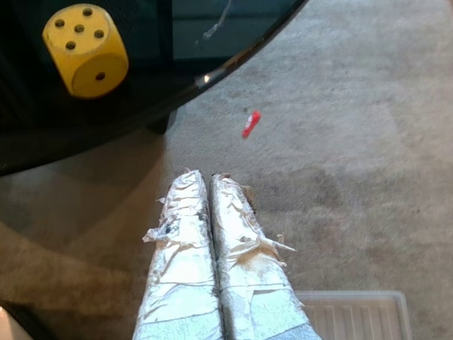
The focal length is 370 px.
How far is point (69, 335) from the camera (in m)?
0.67
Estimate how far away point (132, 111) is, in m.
0.30
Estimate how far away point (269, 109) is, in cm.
79.1
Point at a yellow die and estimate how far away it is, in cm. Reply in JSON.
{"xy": [86, 50], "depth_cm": 25.7}
